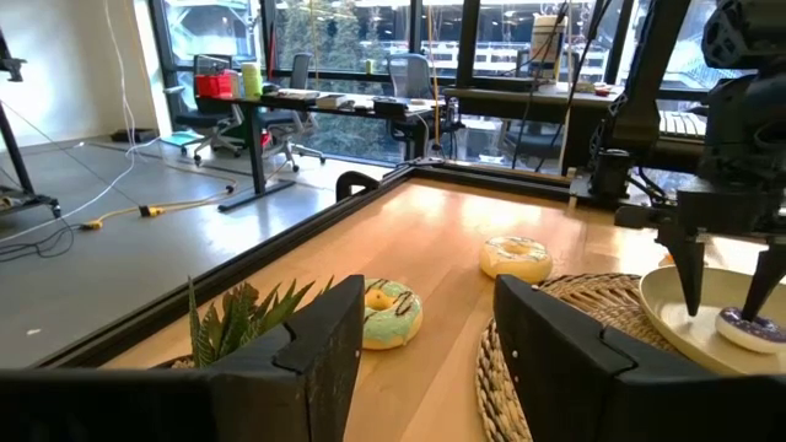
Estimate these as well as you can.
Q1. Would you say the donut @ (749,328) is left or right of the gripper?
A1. I'm going with right.

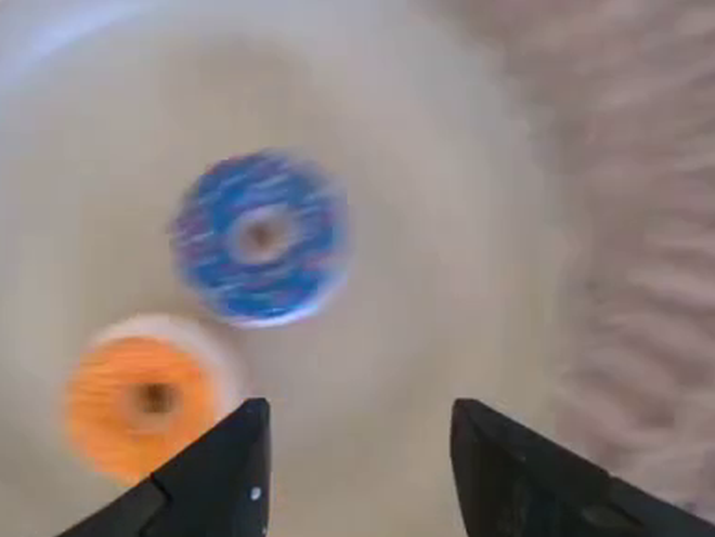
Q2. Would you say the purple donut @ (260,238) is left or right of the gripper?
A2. I'm going with left.

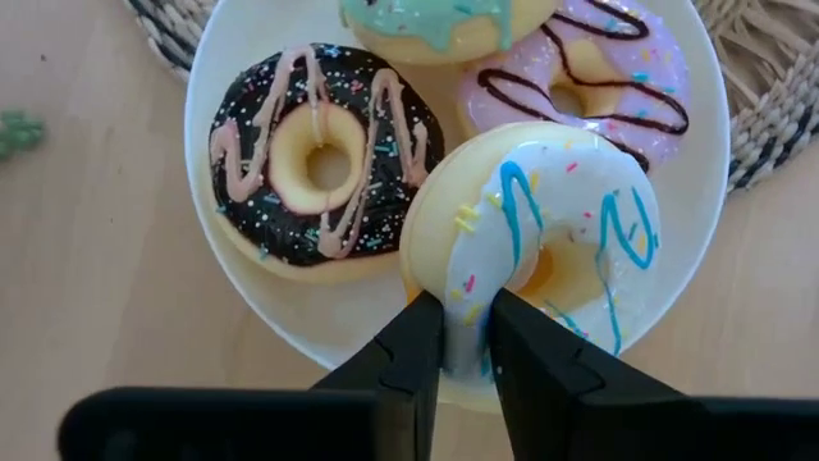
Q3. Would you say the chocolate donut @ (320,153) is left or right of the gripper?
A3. I'm going with left.

